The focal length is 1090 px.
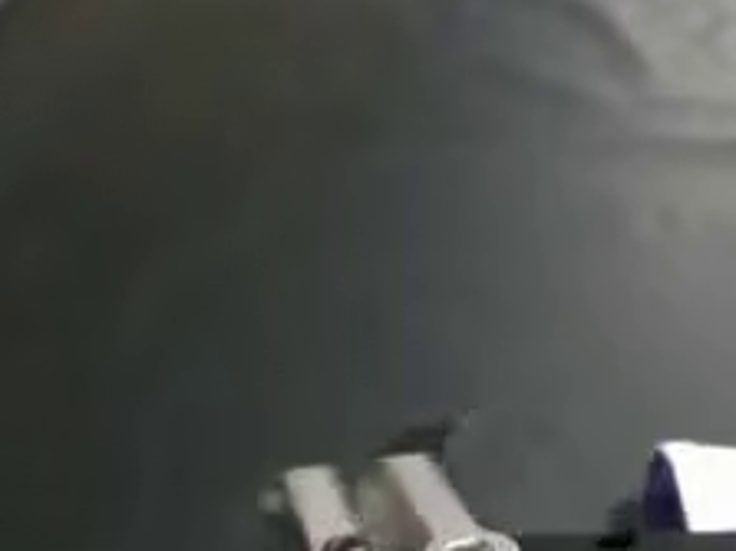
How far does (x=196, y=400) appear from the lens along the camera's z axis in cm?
30.5

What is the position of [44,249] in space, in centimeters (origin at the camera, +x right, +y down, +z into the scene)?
(-9.3, -0.9, 35.6)

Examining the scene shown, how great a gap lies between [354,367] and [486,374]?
36 mm

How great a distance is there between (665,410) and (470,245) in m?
0.089

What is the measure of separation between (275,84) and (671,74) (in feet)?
0.523

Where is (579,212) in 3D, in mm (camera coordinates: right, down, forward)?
(71, -21, 362)

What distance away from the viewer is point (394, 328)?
32.2 cm

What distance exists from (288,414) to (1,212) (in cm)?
12.8

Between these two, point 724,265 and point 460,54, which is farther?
point 460,54

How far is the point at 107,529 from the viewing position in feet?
0.903

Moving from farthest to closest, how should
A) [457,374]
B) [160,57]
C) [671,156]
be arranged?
[160,57], [671,156], [457,374]

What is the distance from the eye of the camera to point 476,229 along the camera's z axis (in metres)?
0.357

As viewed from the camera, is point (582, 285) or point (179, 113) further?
point (179, 113)

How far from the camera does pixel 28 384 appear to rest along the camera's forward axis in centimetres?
31.2

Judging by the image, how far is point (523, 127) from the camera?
0.405 metres

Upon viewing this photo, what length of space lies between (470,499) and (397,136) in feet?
0.540

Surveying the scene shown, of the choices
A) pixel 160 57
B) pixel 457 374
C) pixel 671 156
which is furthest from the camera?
pixel 160 57

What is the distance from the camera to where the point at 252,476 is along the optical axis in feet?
0.932

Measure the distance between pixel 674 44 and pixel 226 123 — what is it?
7.54 inches

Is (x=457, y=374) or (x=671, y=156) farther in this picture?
(x=671, y=156)

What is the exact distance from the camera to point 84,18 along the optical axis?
1.552 ft

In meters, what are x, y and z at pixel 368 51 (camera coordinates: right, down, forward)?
(0.001, -0.092, 0.450)

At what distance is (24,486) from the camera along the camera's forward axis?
0.939 ft
